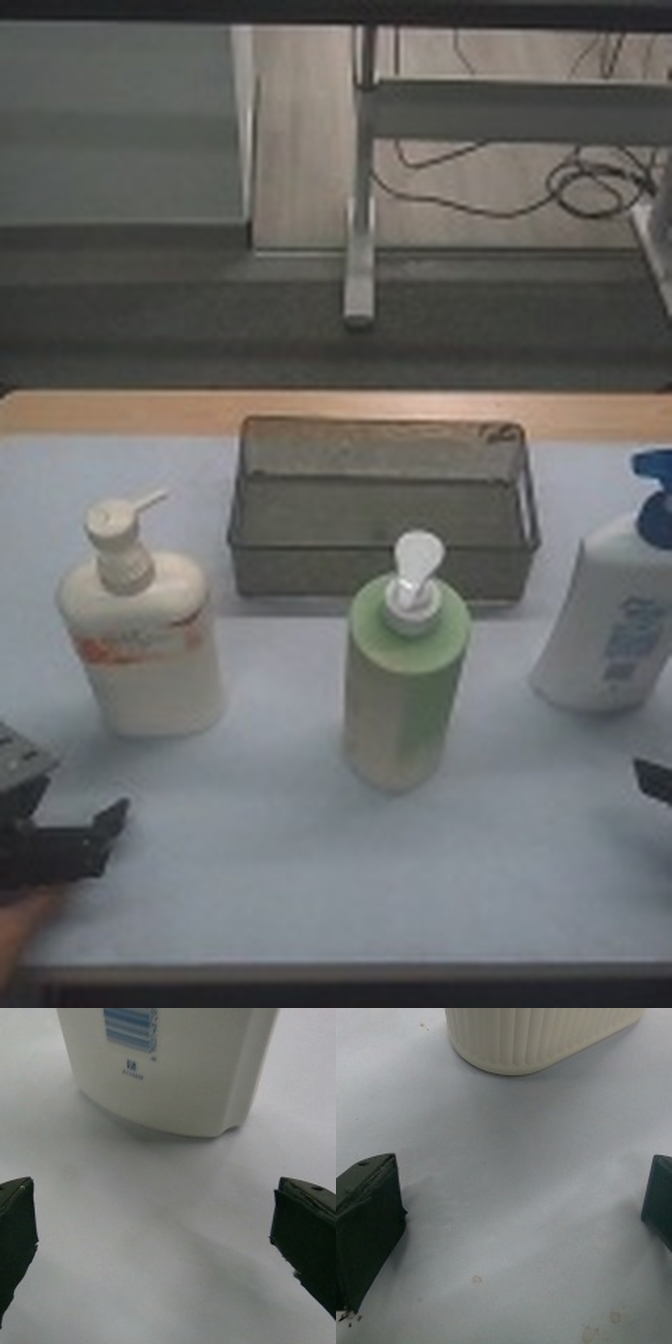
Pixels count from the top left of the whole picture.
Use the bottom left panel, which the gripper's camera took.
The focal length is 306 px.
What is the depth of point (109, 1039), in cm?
12.7
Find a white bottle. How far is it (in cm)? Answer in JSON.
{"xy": [172, 1063], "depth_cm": 12.3}
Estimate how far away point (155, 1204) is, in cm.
14.3
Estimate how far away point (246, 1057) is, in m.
0.12
